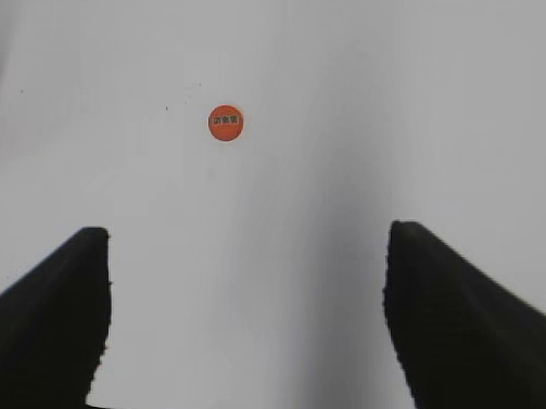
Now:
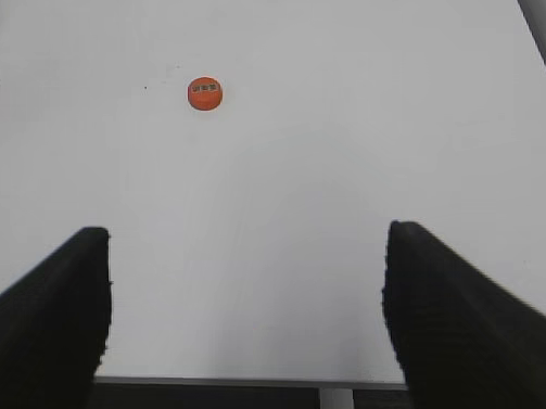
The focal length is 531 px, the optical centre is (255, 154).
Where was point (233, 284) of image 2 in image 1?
[241, 334]
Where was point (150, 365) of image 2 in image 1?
[166, 405]
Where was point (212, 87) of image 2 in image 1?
[232, 119]
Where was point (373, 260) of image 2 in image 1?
[371, 319]
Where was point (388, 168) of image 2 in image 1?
hidden
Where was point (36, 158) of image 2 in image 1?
[62, 189]
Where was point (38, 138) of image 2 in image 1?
[63, 165]
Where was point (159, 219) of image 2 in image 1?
[176, 263]
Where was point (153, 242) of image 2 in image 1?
[171, 286]
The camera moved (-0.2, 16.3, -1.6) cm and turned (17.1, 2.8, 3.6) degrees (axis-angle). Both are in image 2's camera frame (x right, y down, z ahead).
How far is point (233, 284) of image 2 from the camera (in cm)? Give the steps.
Match in image 1: (241, 334)
Lens distortion: small
Without the rotation = (241, 334) rotated by (-17.1, -2.8, -3.6) degrees = (229, 539)
Shift in y = 539 - 284 = 255 px
Pixels from centre = 539 - 154 = 385 px
Depth = (focal length × move down - pixels from centre × move ahead) / shift = (531 × 16.3 - 385 × (-1.6)) / 255 = (8655.3 - (-616)) / 255 = 9271.3 / 255 = 36.4 cm
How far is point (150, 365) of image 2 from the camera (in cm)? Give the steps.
Match in image 1: (166, 405)
Lens distortion: small
Without the rotation = (166, 405) rotated by (-17.1, -2.8, -3.6) degrees = (141, 651)
Shift in y = 651 - 365 = 286 px
Pixels from centre = 651 - 154 = 497 px
Depth = (focal length × move down - pixels from centre × move ahead) / shift = (531 × 16.3 - 497 × (-1.6)) / 286 = (8655.3 - (-795.2)) / 286 = 9450.5 / 286 = 33.0 cm
